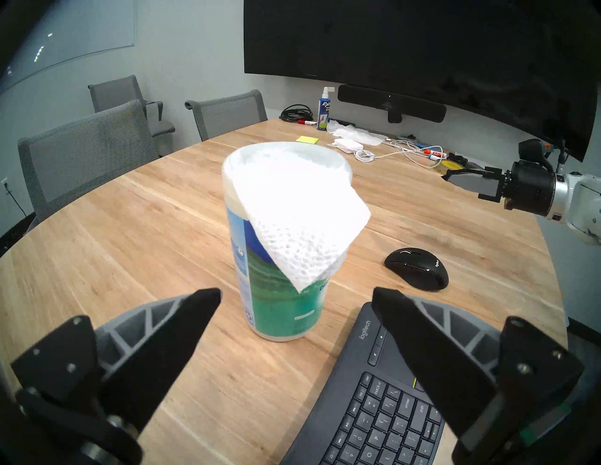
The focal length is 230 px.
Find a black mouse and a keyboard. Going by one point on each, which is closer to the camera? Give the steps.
Black mouse: pixel (418, 267), depth ≈ 34.8 cm
Keyboard: pixel (372, 415), depth ≈ 20.3 cm
Compare the depths: 20.3 < 34.8
Answer: keyboard
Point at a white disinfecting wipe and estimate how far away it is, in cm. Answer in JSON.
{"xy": [305, 212], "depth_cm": 15.0}
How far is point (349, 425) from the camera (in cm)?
19.3
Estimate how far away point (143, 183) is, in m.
0.566
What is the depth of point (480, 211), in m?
0.575
